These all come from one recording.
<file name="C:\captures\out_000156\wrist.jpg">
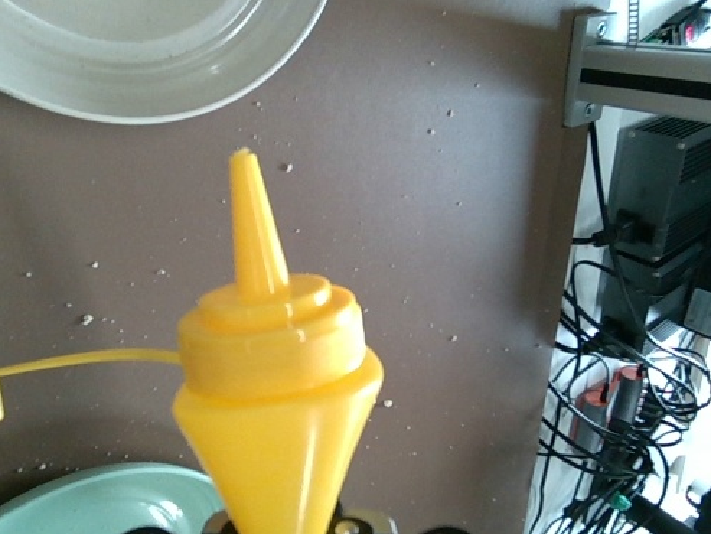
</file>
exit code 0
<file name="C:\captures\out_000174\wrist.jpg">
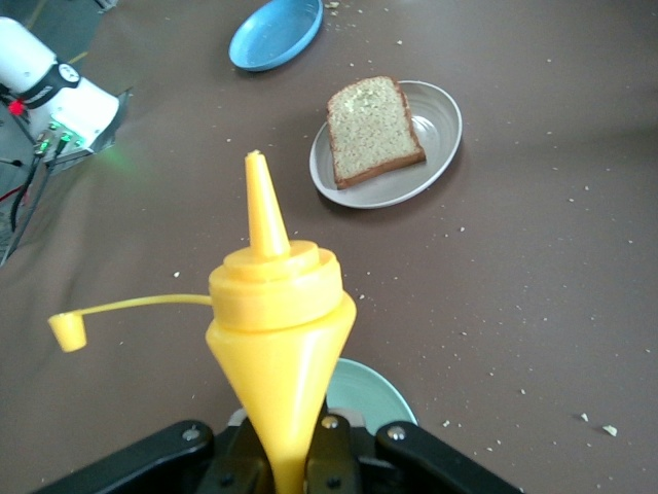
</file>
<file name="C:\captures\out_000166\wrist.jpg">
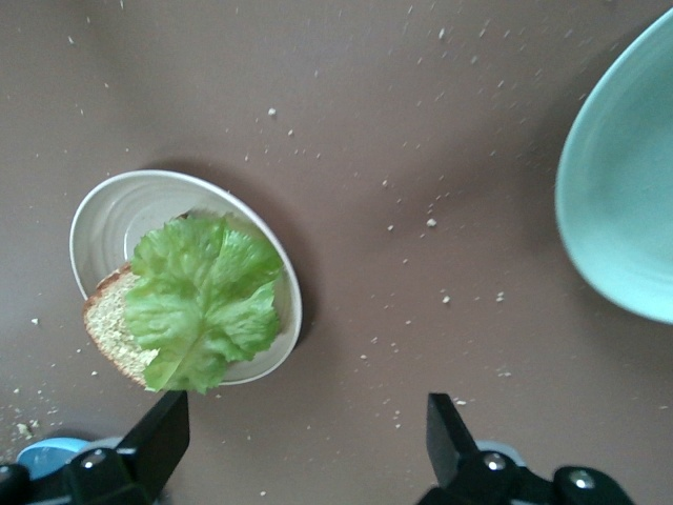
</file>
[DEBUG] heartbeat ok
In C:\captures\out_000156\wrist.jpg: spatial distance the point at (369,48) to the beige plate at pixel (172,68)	11.9 centimeters.
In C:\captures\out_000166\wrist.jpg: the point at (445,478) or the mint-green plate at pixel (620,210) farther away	The mint-green plate at pixel (620,210).
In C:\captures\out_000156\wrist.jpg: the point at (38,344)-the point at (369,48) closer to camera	The point at (38,344).
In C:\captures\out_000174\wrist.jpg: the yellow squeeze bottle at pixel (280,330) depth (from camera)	10.5 centimeters.
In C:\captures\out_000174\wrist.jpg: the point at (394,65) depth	59.4 centimeters.
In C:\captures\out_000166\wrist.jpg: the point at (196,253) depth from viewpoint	28.7 centimeters.
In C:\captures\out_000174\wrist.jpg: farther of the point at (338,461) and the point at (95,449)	The point at (95,449).
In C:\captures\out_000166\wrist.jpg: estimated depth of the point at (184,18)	25.4 centimeters.
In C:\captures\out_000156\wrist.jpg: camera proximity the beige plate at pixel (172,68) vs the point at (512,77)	The beige plate at pixel (172,68).
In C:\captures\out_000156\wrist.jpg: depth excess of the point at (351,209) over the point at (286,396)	24.2 centimeters.
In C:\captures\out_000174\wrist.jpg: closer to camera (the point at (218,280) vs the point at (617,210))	The point at (218,280).
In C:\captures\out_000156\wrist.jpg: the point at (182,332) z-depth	11.5 centimeters.
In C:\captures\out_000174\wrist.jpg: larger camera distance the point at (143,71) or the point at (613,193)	The point at (143,71).
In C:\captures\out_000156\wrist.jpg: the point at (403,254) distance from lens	39.4 centimeters.
